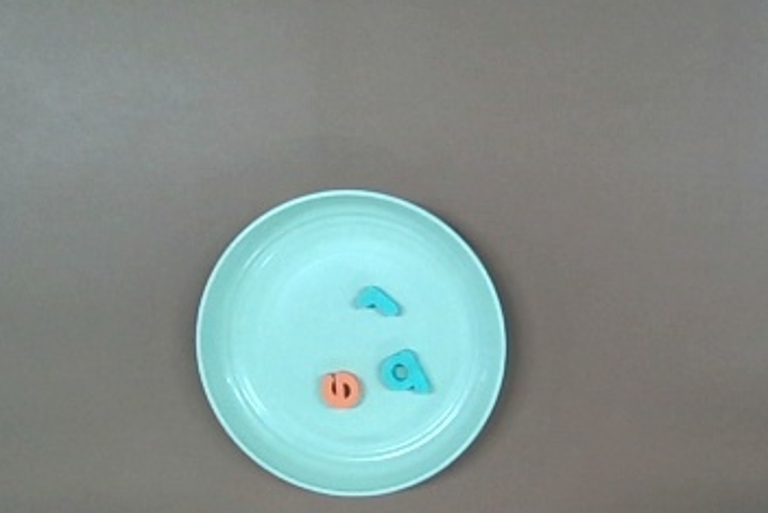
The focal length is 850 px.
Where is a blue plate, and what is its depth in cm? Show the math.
Pixel: (291, 317)
Opposite edges: (197, 342), (505, 342)
Apparent size = 505 − 197 = 308 px
Actual size ≈ 19.9 cm
Distance = focal length × actual size ÷ apparent size = 850 × 19.9 ÷ 308 = 54.9 cm
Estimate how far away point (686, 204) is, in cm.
55.1
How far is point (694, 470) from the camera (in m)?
0.58
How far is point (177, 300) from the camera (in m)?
0.56
